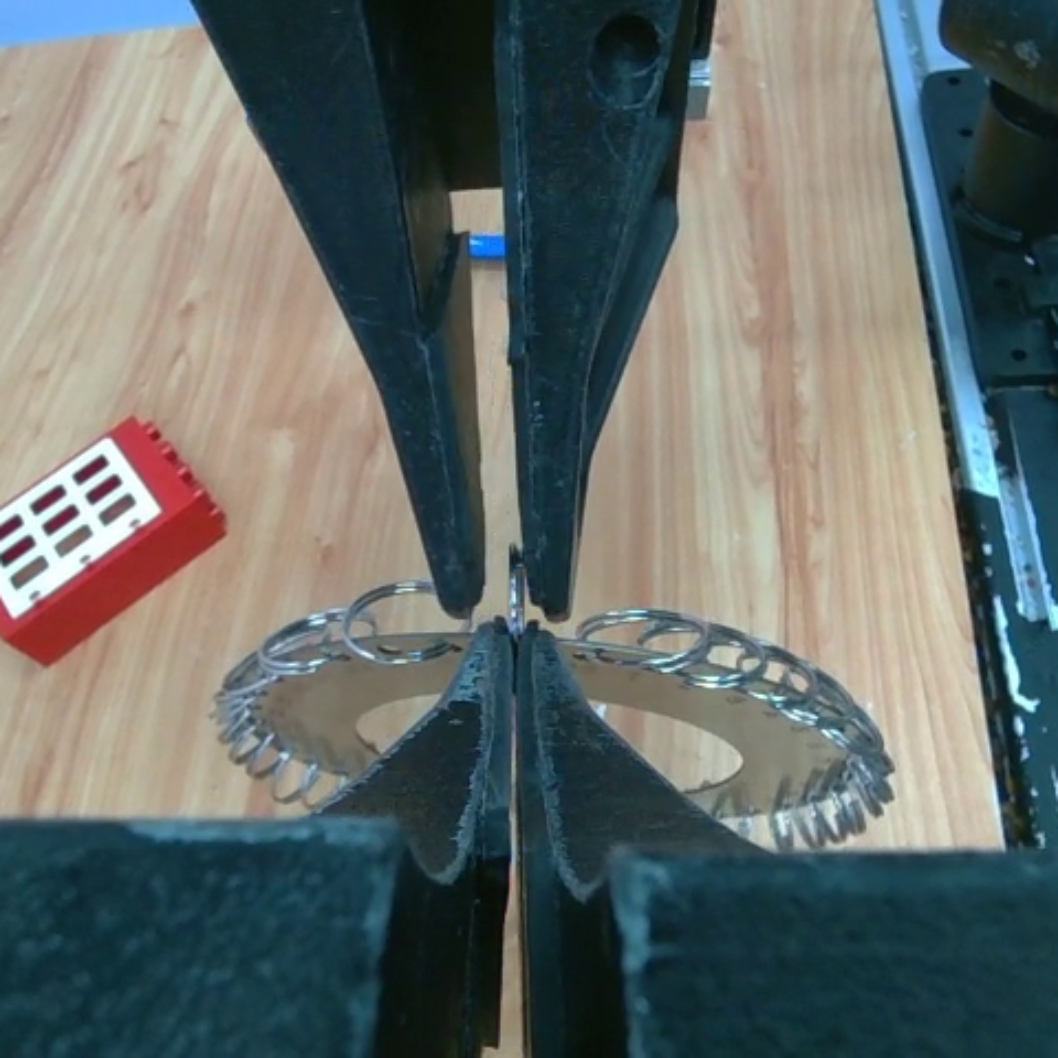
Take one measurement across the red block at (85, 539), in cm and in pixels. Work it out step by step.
Real size: about 6.8 cm
Endpoints: (42, 480), (131, 601)
Size in pixels = sqrt((131 - 42)^2 + (601 - 480)^2) = 150 px
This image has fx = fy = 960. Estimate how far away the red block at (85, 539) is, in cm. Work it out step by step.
Distance from the camera = focal length * real size / size in pixels = 960 * 6.8 / 150 = 43.5 cm
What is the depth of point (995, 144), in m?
0.40
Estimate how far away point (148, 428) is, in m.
0.43
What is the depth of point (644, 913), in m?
0.04
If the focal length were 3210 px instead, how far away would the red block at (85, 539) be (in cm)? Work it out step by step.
Distance from the camera = focal length * real size / size in pixels = 3210 * 6.8 / 150 = 145.5 cm
